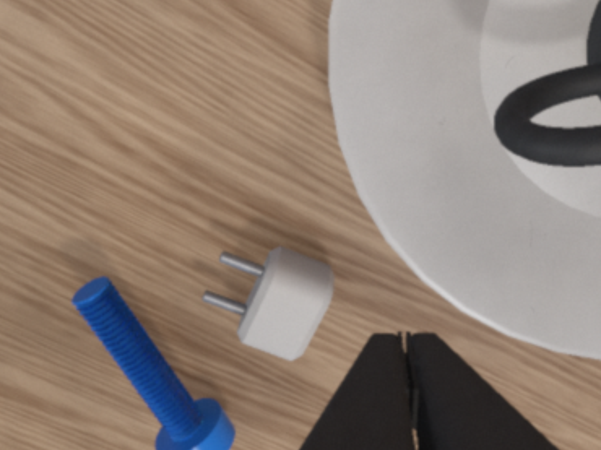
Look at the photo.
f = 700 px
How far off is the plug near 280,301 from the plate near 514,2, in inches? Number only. 5.0
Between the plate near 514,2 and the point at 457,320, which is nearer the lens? plate near 514,2
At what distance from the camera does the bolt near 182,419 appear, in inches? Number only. 11.4
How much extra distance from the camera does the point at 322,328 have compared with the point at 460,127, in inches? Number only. 2.2
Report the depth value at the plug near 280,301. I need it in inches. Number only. 10.0
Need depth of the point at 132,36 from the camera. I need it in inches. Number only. 9.2
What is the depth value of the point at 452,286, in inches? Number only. 9.8
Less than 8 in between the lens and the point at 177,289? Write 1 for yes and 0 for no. 0
